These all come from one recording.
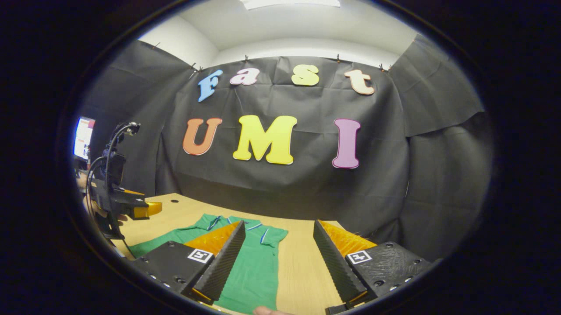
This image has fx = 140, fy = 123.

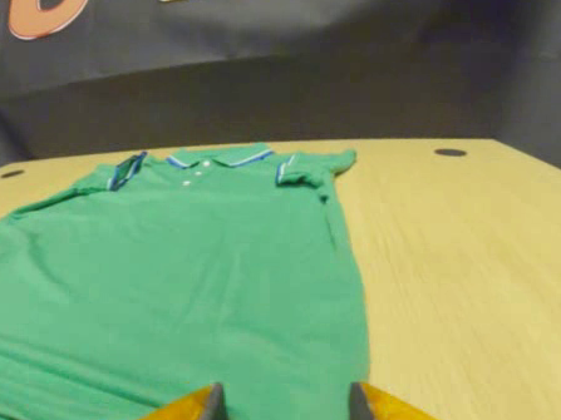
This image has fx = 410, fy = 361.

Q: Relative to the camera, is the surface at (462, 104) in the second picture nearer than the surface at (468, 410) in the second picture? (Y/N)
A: N
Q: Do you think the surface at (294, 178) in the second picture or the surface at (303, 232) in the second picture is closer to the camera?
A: The surface at (303, 232) in the second picture
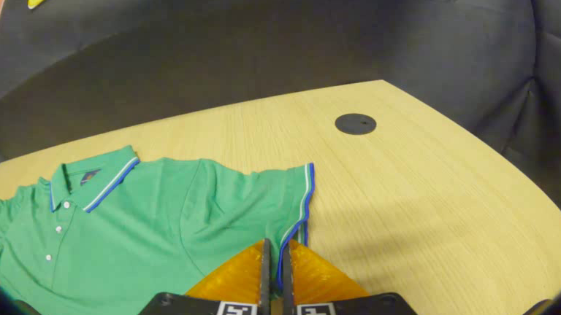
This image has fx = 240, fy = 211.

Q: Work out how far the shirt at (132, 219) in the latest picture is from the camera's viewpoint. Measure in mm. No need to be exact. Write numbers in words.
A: One hundred eighty-six millimetres
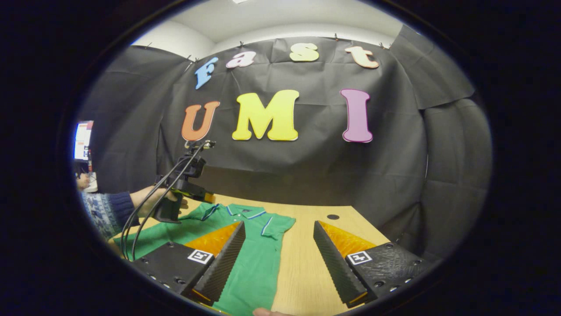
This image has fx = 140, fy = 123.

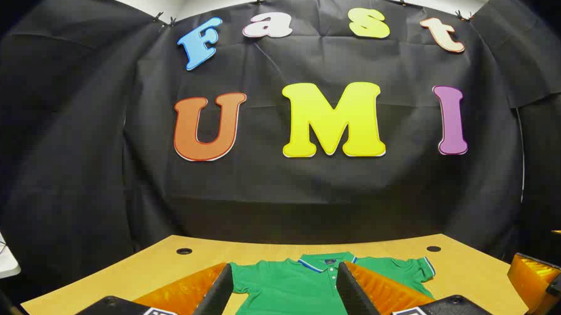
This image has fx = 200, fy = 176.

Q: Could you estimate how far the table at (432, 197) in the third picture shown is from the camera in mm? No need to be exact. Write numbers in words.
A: One hundred seventy-five millimetres
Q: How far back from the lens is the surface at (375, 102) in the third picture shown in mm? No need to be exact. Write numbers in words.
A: Three hundred twenty-eight millimetres
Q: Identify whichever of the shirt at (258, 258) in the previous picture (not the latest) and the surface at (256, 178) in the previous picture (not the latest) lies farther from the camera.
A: The surface at (256, 178) in the previous picture (not the latest)
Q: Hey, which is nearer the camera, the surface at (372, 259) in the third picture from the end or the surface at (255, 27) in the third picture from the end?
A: The surface at (372, 259) in the third picture from the end
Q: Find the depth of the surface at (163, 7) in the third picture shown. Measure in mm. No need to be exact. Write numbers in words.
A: Two hundred twenty-three millimetres
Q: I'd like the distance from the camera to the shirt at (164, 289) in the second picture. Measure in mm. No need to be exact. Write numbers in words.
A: Two hundred eighty millimetres
